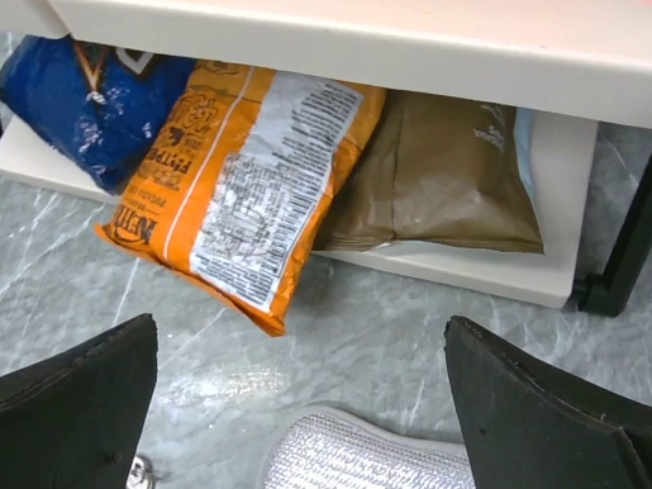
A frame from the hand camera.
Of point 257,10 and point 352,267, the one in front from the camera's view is point 257,10.
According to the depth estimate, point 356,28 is 5.6 inches from the camera.
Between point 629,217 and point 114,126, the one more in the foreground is point 629,217.
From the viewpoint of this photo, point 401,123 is 12.5 inches away.
